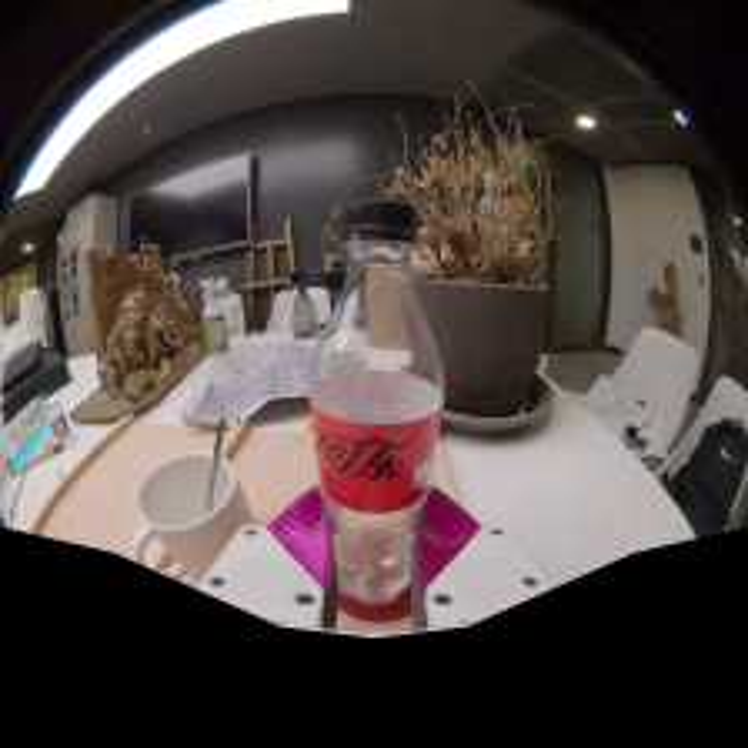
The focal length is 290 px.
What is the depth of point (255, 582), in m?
0.063
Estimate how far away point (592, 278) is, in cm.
266.5
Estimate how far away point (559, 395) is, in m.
0.473
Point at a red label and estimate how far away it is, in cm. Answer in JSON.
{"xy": [375, 469], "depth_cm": 9.7}
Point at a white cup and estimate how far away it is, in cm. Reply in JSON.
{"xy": [171, 502], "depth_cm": 18.1}
